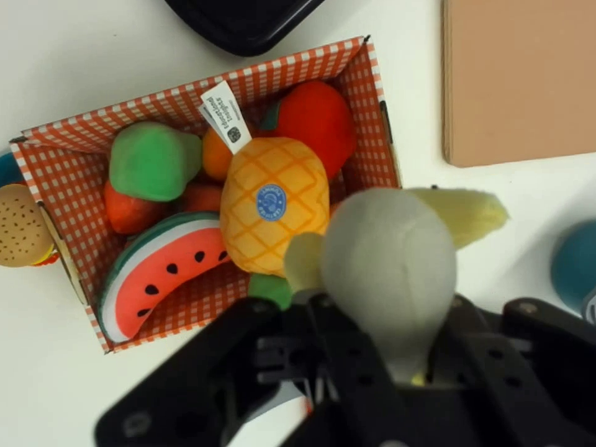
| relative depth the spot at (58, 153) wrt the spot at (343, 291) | 222 mm |
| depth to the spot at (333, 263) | 134 mm |
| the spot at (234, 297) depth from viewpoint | 377 mm |
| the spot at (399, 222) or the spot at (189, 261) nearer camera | the spot at (399, 222) |
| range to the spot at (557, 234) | 497 mm |
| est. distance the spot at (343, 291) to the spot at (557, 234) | 452 mm |
